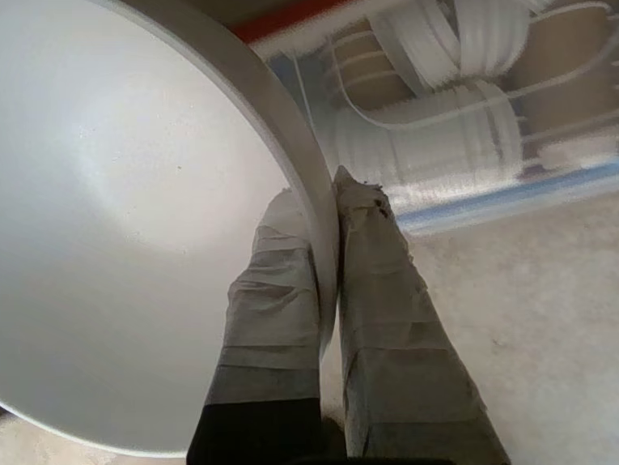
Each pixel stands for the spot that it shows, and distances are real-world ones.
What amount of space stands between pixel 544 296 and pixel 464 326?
0.311 ft

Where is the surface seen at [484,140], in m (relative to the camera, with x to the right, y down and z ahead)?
(0.116, -0.061, 0.352)

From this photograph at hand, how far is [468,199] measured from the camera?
0.36 m

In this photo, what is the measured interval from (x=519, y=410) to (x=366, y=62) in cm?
44.5

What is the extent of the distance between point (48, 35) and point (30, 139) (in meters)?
0.03

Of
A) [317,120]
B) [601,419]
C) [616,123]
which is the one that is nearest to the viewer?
[616,123]

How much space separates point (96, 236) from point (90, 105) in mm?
41

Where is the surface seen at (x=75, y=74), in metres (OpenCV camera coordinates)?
(-0.057, -0.039, 0.124)

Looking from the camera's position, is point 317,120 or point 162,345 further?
point 317,120

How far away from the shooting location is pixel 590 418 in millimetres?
586

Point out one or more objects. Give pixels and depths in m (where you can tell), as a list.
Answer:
- wire rack (530, 92)
- dish (44, 198): 0.144 m

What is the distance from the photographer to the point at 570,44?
0.34 m

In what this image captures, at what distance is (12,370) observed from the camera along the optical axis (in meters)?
0.14

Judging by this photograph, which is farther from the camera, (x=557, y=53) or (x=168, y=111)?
(x=557, y=53)

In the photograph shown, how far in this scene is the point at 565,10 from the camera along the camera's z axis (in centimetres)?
33.9

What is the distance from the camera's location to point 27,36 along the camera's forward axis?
0.11 metres

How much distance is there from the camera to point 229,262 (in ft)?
0.51

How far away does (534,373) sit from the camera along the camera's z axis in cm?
60.3
